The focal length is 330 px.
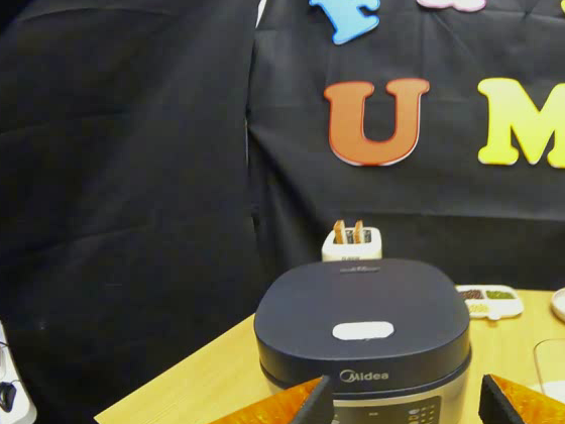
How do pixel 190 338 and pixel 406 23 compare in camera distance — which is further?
pixel 190 338

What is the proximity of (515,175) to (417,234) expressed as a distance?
13.00 inches

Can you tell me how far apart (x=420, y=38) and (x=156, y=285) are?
3.658ft

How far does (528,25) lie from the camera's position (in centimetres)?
58.4

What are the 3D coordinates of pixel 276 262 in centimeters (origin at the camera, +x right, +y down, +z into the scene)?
(-2.3, 19.3, 109.3)

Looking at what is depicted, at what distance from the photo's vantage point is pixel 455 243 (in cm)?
76.2

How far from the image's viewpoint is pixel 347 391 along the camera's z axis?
21.9 cm

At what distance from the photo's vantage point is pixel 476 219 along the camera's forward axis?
0.724 meters

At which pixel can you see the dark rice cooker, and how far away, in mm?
[363,347], 228 mm

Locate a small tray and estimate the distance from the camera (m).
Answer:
(490,299), 0.559 m

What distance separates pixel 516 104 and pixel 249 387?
0.932m

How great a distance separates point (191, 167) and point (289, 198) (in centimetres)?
34.0

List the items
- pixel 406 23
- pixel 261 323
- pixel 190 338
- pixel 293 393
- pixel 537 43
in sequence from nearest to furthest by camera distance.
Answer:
pixel 293 393 → pixel 261 323 → pixel 537 43 → pixel 406 23 → pixel 190 338

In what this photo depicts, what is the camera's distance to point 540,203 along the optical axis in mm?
625

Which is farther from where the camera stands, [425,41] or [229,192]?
[229,192]

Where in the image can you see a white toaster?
(351, 241)

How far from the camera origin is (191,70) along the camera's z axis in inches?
36.63

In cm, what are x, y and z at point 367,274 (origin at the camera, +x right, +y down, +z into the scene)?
(10.4, 8.8, 38.1)

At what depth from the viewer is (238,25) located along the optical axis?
100.6 centimetres

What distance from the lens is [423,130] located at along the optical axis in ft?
2.571
